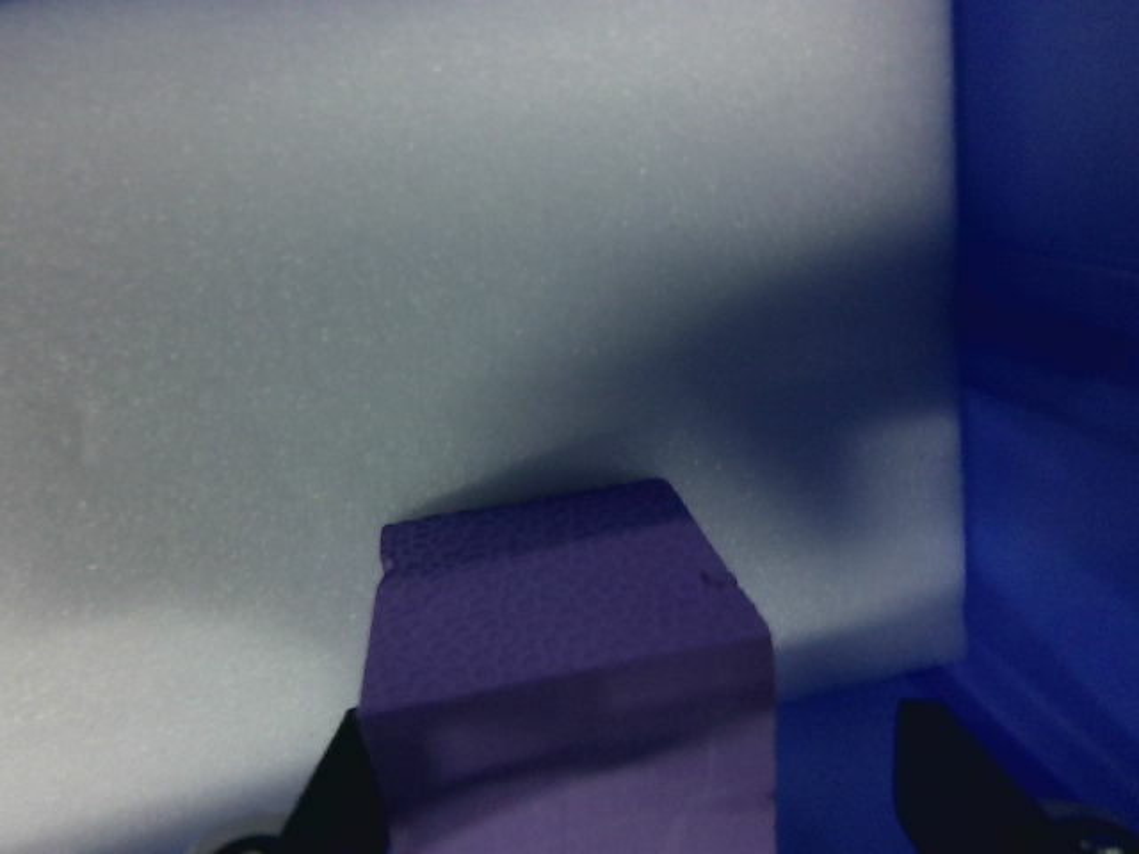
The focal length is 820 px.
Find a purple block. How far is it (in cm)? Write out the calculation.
Location: (566, 698)
Opposite edges: (367, 667), (771, 667)
Size in pixels = 771 - 367 = 404 px
True size ≈ 6.6 cm
Depth = focal length * true size / size in pixels = 820 * 6.6 / 404 = 13.4 cm
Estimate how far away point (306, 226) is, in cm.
15.8
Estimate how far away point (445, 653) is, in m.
0.14
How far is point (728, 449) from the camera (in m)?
0.19
